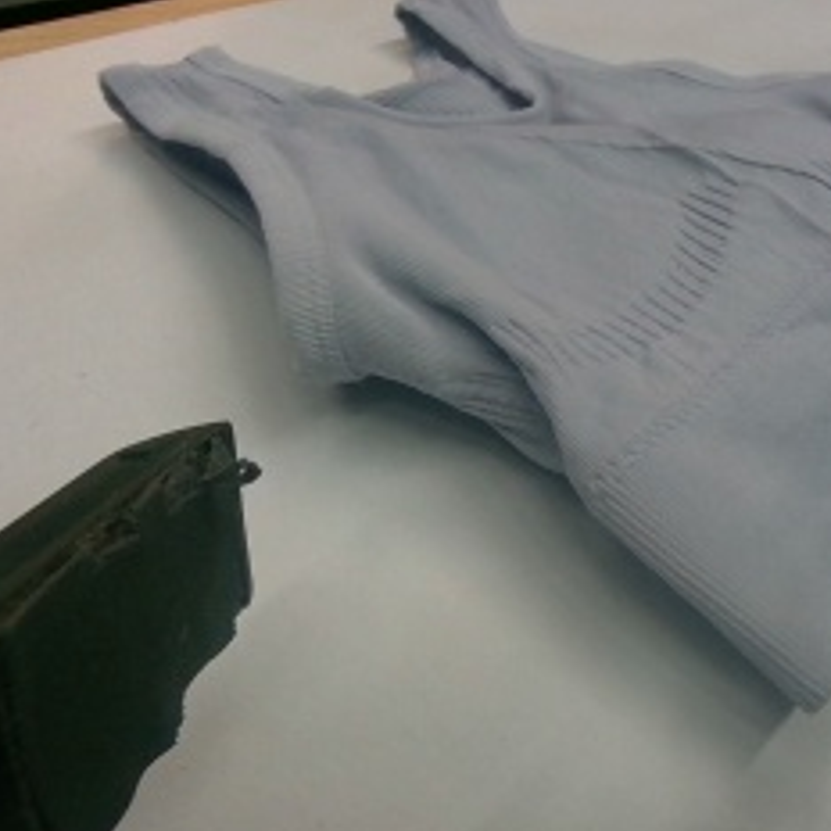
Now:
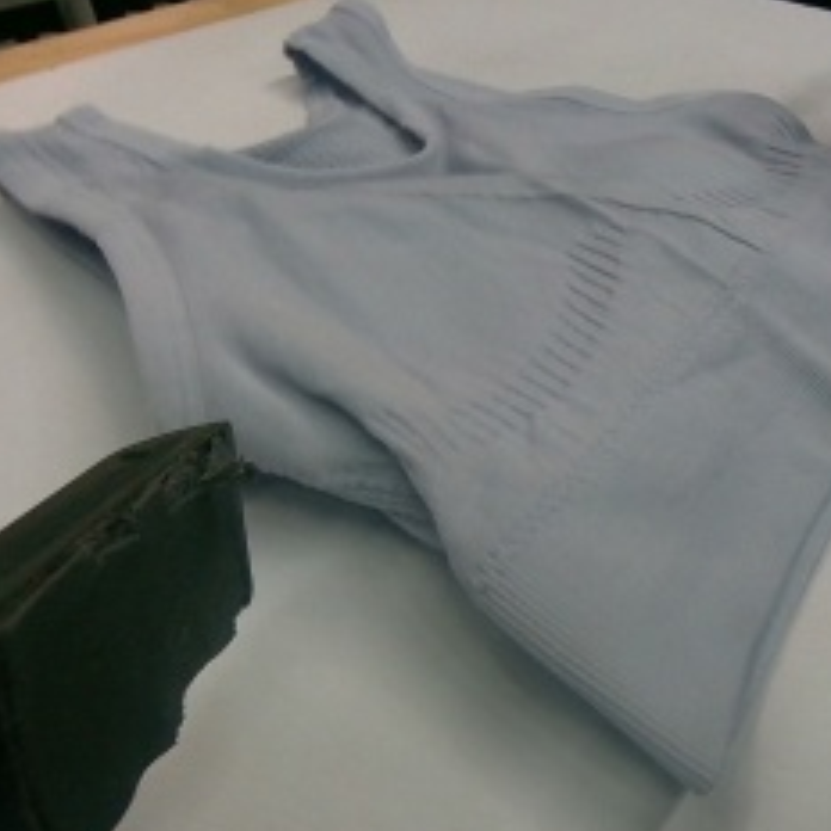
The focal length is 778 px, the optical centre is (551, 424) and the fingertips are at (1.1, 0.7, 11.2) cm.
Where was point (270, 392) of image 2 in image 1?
[396, 299]
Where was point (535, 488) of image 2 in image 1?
[652, 408]
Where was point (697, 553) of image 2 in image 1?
[806, 488]
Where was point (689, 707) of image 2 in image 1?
[802, 627]
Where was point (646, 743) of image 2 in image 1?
[754, 657]
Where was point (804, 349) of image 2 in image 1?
out of view
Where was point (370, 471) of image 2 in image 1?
[488, 381]
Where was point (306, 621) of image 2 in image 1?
[416, 523]
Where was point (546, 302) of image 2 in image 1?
[659, 244]
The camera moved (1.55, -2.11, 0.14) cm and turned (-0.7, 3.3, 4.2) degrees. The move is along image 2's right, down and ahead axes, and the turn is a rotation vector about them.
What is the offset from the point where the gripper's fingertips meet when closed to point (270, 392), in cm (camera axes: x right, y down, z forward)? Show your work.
Match in image 1: (396, 299)
Lens distortion: small
Without the rotation = (396, 299) rotated by (0.7, -3.3, -4.2) degrees = (339, 301)
Disparity in y = 301 - 392 = -91 px
Pixels from centre = 301 - 424 = -123 px
Depth = (focal length * move down - pixels from centre * move ahead) / disparity = (778 * (-2.11) - (-123) * 0.14) / (-91) = (-1641.58 - (-17.22)) / (-91) = -1624.36 / (-91) = 17.9 cm
Right of the camera = (x - centre x) * depth / focal length = (270 - 551) * 17.9 / 778 = -6.5 cm
Down from the camera = (y - centre y) * depth / focal length = (392 - 424) * 17.9 / 778 = -0.7 cm
Offset = (right, down, depth) - fingertips = (-6.5, -0.7, 17.9) - (1.1, 0.7, 11.2) = (-7.6, -1.4, 6.7) cm
If I closed now, would that point be between the fingertips? no
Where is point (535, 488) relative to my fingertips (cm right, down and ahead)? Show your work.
Match in image 1: (652, 408)
Lens distortion: small
Without the rotation = (652, 408) rotated by (0.7, -3.3, -4.2) degrees = (605, 393)
Disparity in y = 393 - 488 = -95 px
Pixels from centre = 393 - 424 = -31 px
Depth = (focal length * move down - pixels from centre * move ahead) / disparity = (778 * (-2.11) - (-31) * 0.14) / (-95) = (-1641.58 - (-4.34)) / (-95) = -1637.24 / (-95) = 17.2 cm
Right of the camera = (x - centre x) * depth / focal length = (535 - 551) * 17.2 / 778 = -0.4 cm
Down from the camera = (y - centre y) * depth / focal length = (488 - 424) * 17.2 / 778 = 1.4 cm
Offset = (right, down, depth) - fingertips = (-0.4, 1.4, 17.2) - (1.1, 0.7, 11.2) = (-1.5, 0.7, 6.0) cm
If I closed now, would that point be between the fingertips? no
